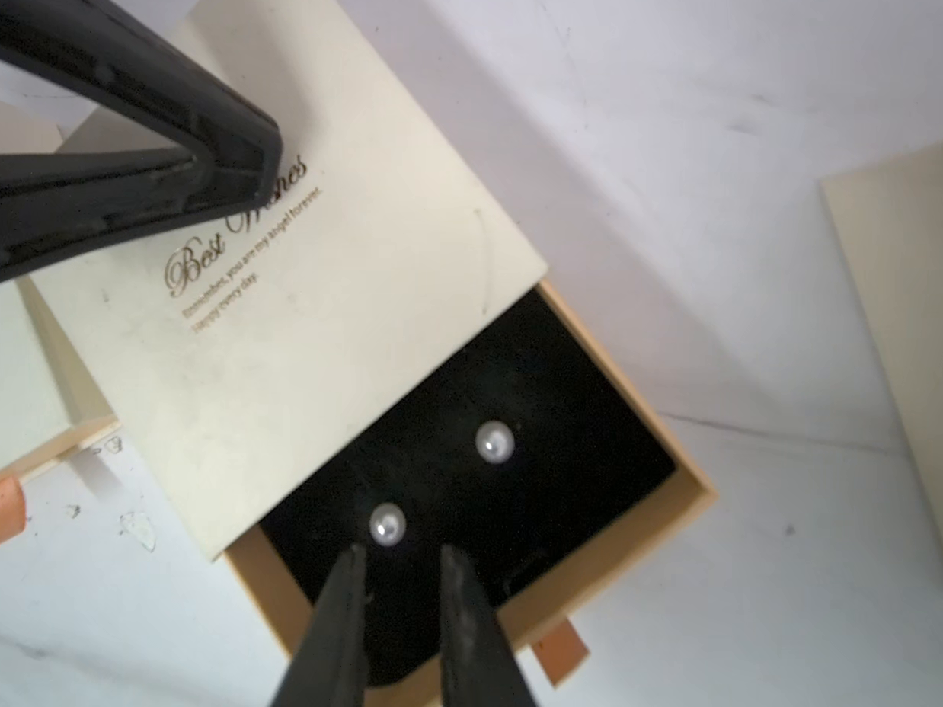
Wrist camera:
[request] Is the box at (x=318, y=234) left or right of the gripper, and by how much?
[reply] That's 0.018 meters left.
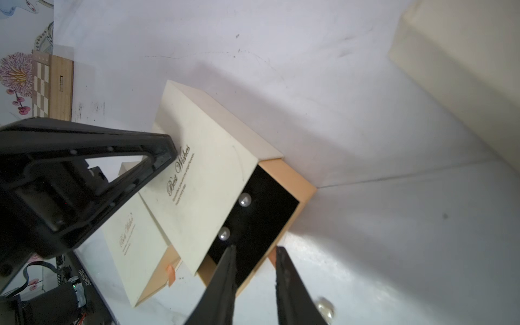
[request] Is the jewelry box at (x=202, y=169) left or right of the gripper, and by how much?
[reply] That's 0.034 meters left.
